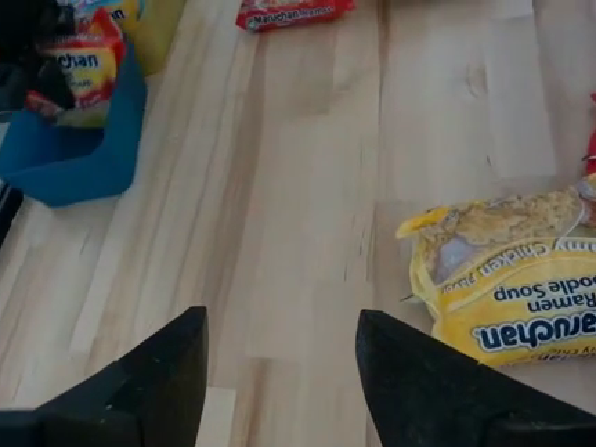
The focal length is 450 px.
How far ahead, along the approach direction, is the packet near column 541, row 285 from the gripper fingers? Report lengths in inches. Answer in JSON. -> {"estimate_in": 5.7}
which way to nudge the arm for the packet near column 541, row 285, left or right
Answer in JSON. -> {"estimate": "right"}
